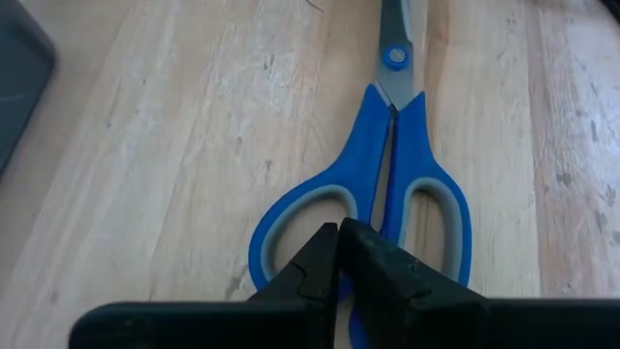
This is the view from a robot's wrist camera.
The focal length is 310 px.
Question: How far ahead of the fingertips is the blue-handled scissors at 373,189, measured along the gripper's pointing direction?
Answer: approx. 1.4 centimeters

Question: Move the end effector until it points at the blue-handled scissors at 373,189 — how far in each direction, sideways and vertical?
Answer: right 1.3 centimeters, up 1.0 centimeters

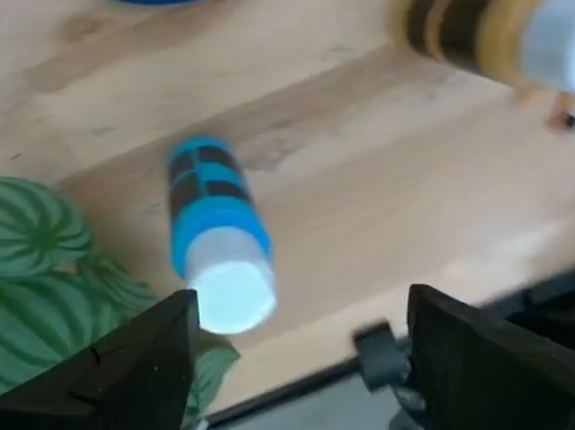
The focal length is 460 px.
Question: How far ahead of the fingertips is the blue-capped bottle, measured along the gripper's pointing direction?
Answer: approx. 3.7 centimeters

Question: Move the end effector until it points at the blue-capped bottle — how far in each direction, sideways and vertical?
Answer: left 2.4 centimeters, up 0.3 centimeters

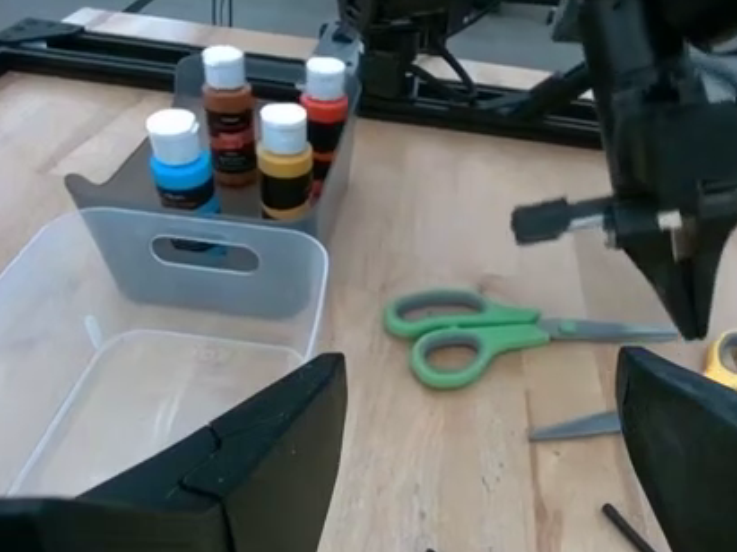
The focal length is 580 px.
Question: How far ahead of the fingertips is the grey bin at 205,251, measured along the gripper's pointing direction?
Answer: approx. 20.2 centimeters

